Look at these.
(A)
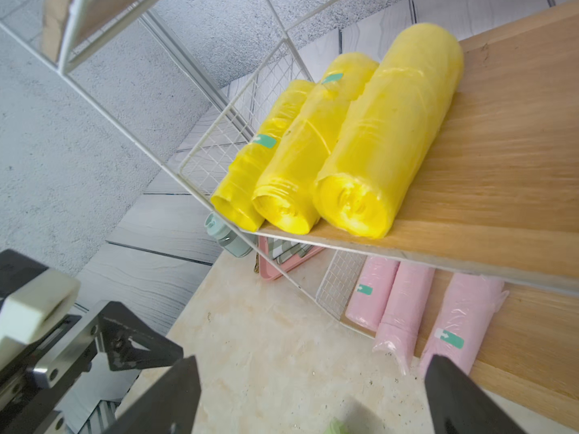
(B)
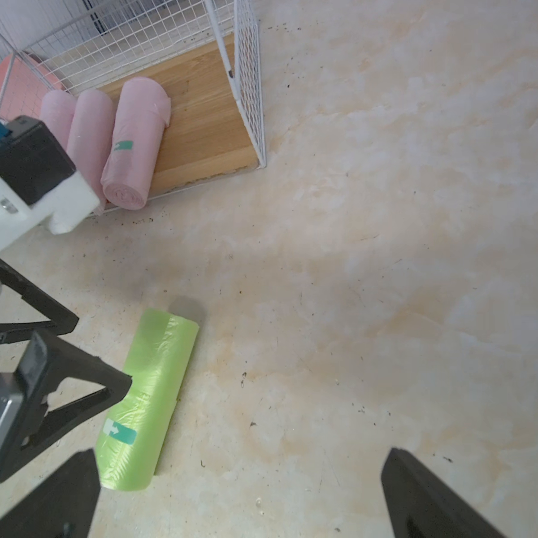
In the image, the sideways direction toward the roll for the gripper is left.
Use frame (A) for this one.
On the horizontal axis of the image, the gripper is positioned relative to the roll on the left.
